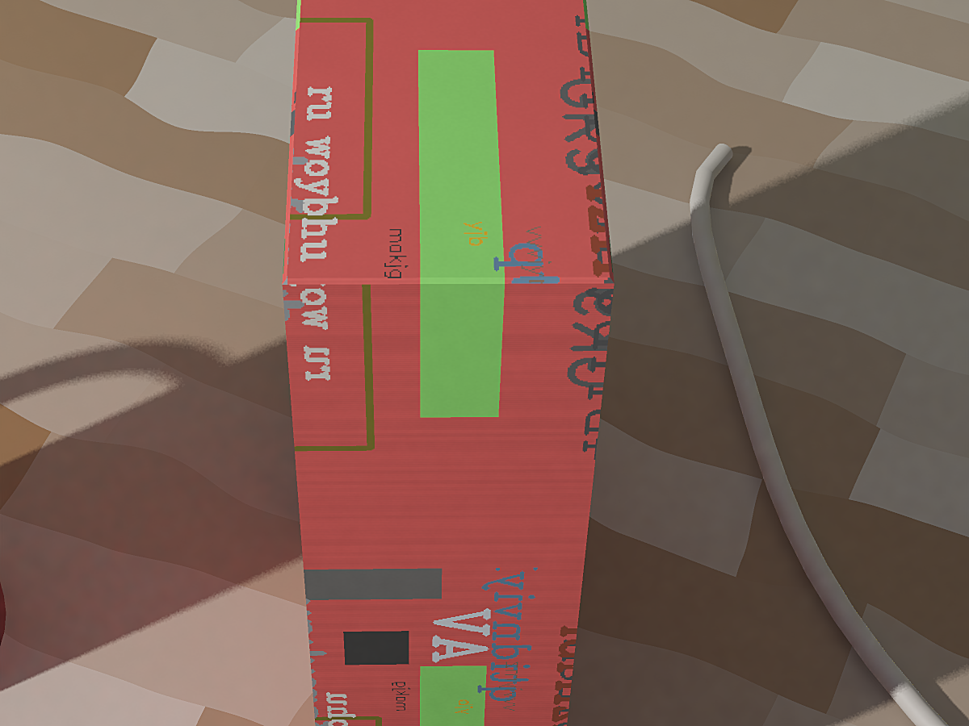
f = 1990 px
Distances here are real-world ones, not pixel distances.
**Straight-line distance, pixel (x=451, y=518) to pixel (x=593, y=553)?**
0.173 m

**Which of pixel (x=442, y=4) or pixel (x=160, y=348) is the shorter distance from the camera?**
pixel (x=442, y=4)

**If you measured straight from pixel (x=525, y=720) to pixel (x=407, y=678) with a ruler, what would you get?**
0.033 m

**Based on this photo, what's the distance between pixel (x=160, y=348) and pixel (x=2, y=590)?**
0.098 m

